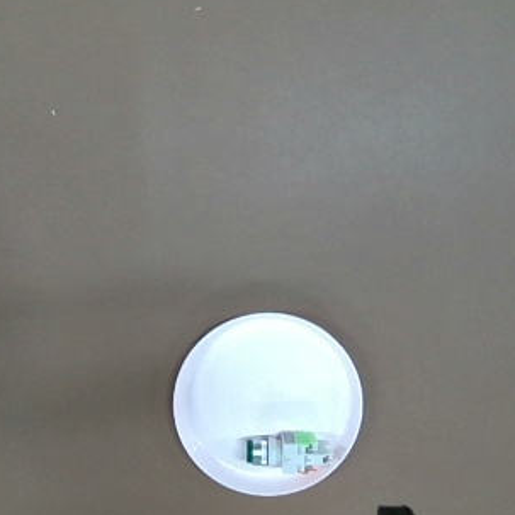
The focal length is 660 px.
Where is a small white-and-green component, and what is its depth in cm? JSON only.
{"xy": [299, 452], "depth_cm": 63.8}
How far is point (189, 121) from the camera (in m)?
0.625
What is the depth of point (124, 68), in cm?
62.1
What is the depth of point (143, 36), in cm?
61.7
